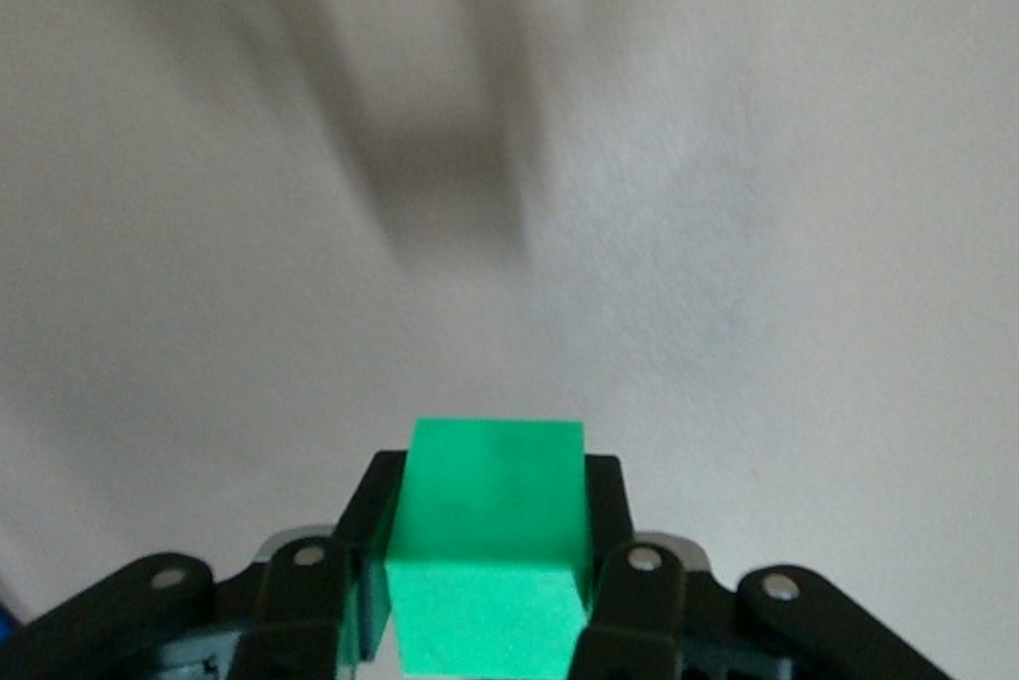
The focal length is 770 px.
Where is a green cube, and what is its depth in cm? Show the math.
Pixel: (492, 548)
Endpoints: (387, 547), (591, 552)
Span in the image = √((591 - 387)² + (552 - 547)²) = 204 px
Actual span ≈ 3.3 cm
Distance from the camera = focal length × actual span / span in the image = 770 × 3.3 / 204 = 12.5 cm
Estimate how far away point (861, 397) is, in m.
0.243
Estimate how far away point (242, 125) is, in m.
0.188
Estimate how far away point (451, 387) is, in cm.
23.6
